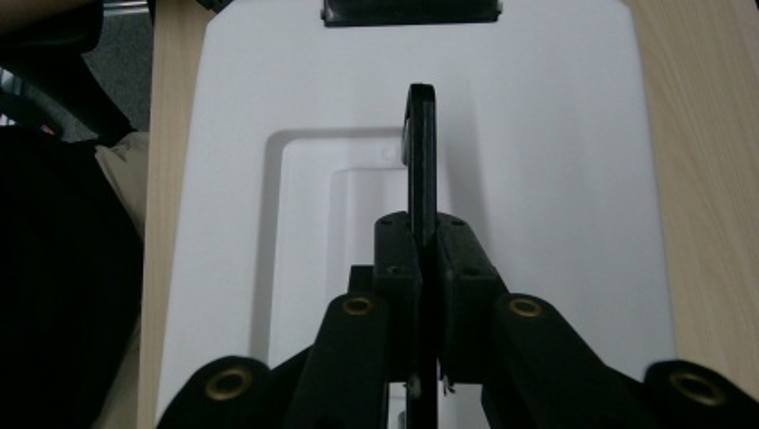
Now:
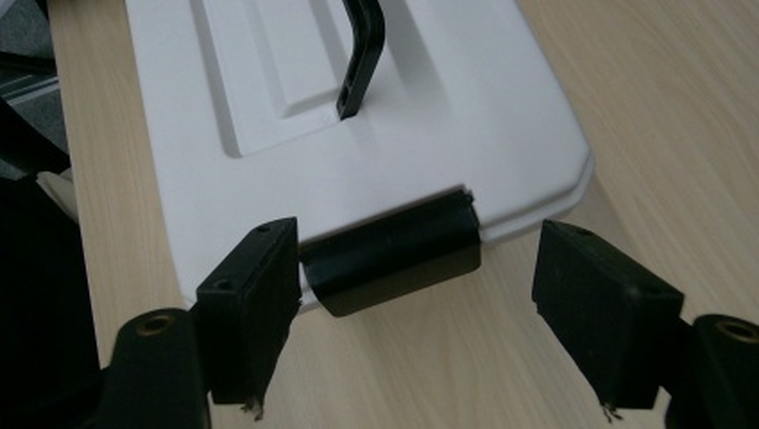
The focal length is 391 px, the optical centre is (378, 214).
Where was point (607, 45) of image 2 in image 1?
[665, 211]
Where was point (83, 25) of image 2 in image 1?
[185, 36]
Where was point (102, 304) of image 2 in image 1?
[151, 319]
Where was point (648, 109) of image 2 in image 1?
[684, 285]
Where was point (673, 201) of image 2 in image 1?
hidden
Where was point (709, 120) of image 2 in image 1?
[735, 312]
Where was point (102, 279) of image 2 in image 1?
[155, 295]
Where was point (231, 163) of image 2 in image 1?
hidden
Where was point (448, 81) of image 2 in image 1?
hidden
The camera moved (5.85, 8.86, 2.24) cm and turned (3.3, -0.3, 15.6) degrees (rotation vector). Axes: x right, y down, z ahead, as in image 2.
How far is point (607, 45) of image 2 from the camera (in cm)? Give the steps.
Match in image 1: (665, 211)
Lens distortion: small
With the camera's turn undone = (665, 211) rotated by (-3.3, 0.3, -15.6) degrees = (658, 156)
Disparity in y = 156 - 45 = 111 px
Pixels from centre = 156 - 214 = -58 px
Depth = (focal length * move down - pixels from centre * move ahead) / disparity = (391 * 8.86 - (-58) * 2.24) / 111 = (3464.26 - (-129.92)) / 111 = 3594.18 / 111 = 32.4 cm
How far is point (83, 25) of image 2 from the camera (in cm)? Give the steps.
Match in image 1: (185, 36)
Lens distortion: small
With the camera's turn undone = (185, 36) rotated by (-3.3, 0.3, -15.6) degrees = (155, 119)
Disparity in y = 119 - 25 = 94 px
Pixels from centre = 119 - 214 = -95 px
Depth = (focal length * move down - pixels from centre * move ahead) / disparity = (391 * 8.86 - (-95) * 2.24) / 94 = (3464.26 - (-212.8)) / 94 = 3677.06 / 94 = 39.1 cm
